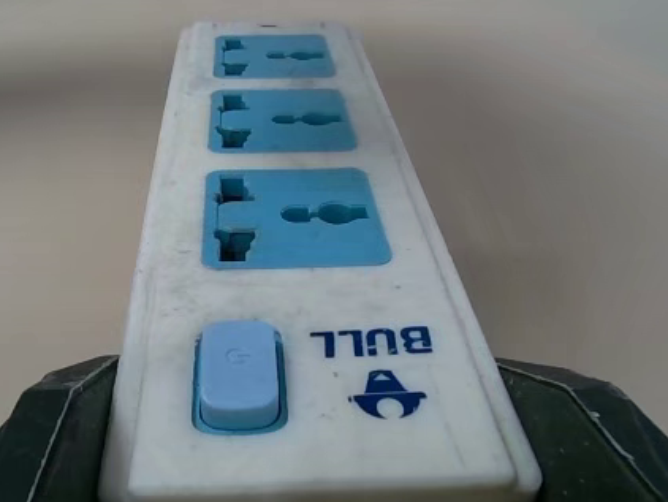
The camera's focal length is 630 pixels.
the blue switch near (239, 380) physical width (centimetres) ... 1.1
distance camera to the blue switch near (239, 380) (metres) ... 0.080
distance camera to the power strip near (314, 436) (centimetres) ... 7.7
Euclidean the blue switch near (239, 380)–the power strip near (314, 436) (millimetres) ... 12
